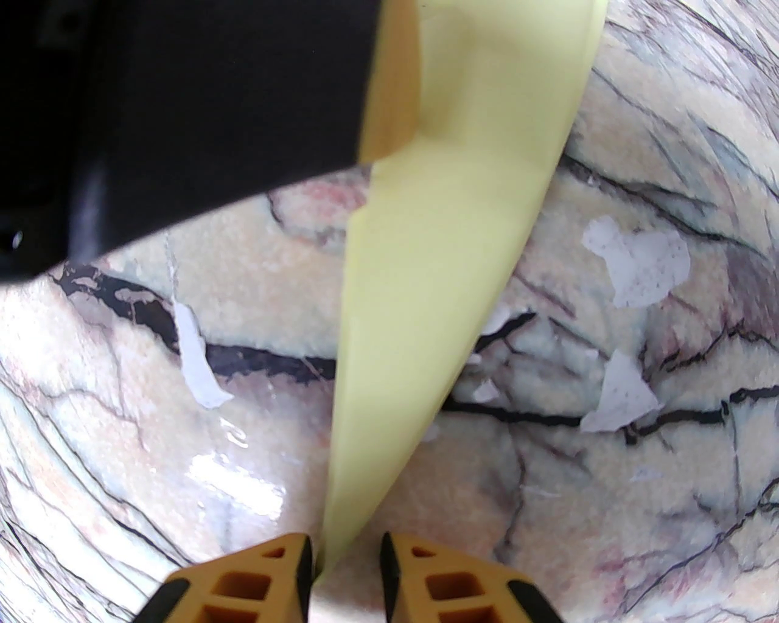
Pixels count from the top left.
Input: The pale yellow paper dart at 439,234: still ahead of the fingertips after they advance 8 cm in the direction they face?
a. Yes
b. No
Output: b.
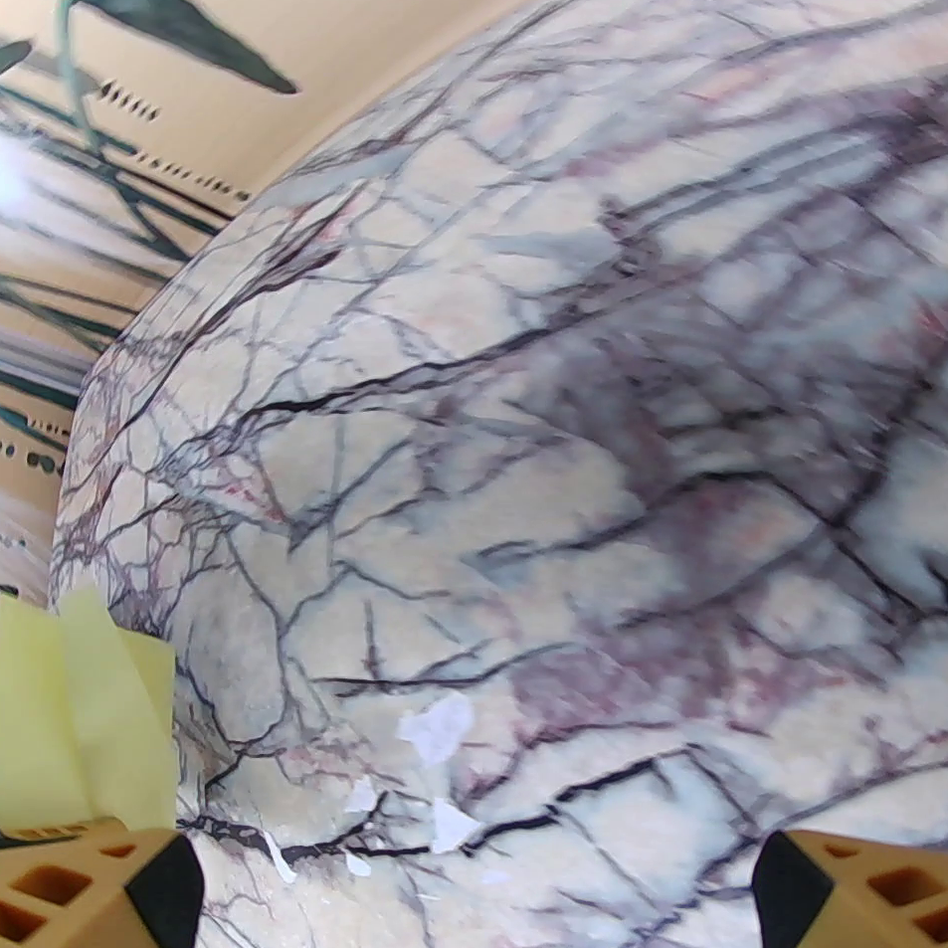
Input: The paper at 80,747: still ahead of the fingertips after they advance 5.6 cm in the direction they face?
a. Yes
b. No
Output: a.
